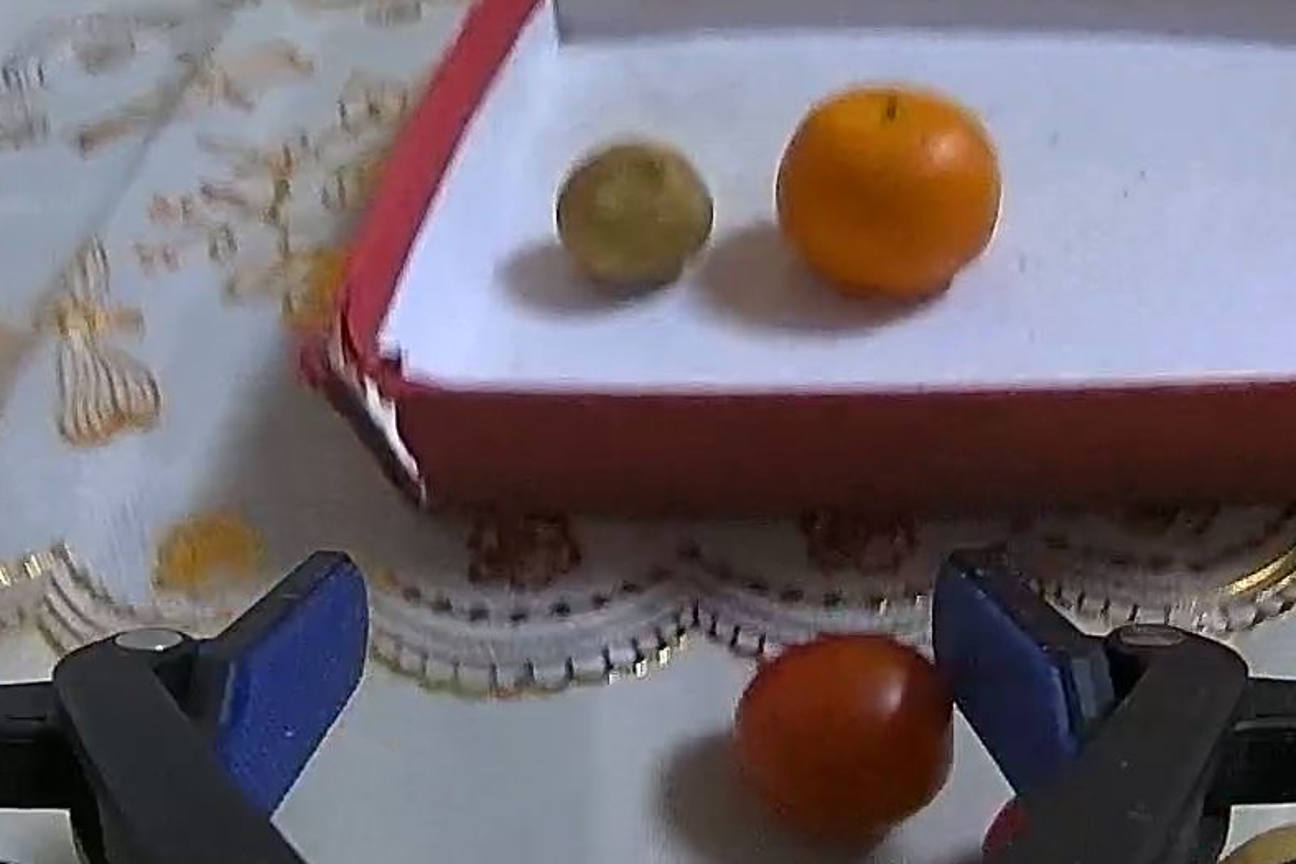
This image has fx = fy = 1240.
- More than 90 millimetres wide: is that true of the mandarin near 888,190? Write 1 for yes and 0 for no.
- 0
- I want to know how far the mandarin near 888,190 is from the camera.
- 8.7 inches.
